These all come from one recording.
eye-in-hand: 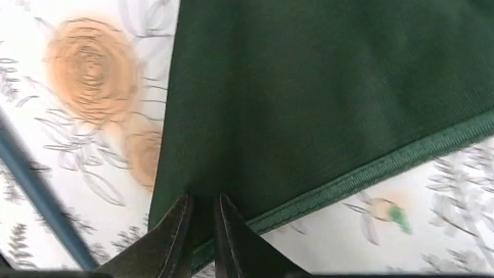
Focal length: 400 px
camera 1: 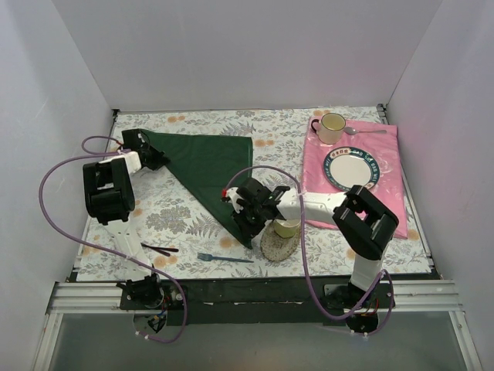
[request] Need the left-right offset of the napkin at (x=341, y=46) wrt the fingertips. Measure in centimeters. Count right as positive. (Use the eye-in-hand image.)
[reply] 4.1
